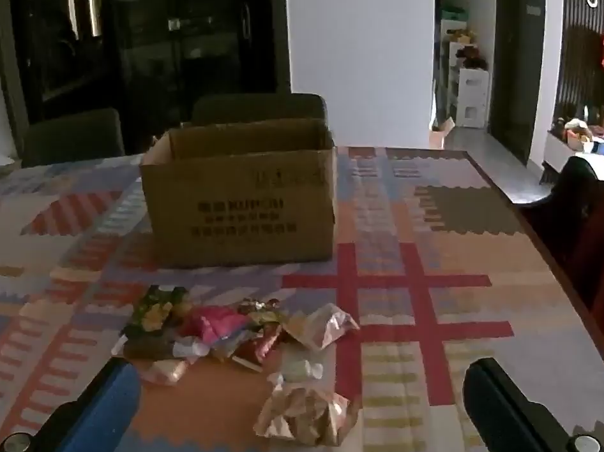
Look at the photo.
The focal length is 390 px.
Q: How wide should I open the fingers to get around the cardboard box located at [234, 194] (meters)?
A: 0.228 m
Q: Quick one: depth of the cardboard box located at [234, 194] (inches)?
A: About 17.9 in.
